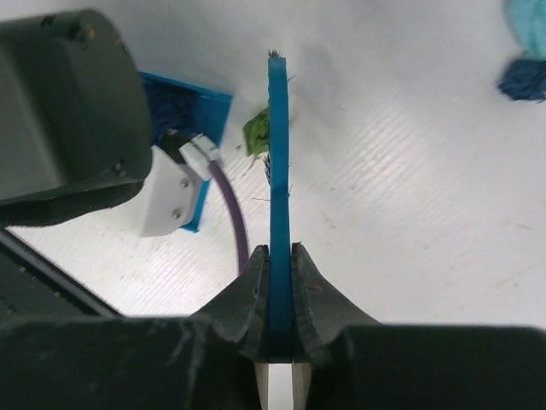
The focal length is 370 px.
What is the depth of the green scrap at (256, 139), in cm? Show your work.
Physical size ≈ 3.3 cm
Endpoints: (256, 115), (256, 157)
Size in the image = 157 − 115 = 42 px
Distance = focal length × physical size ÷ size in the image = 370 × 3.3 ÷ 42 = 29.1 cm
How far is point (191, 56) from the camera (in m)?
0.285
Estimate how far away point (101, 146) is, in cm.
10.8
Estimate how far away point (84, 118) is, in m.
0.101
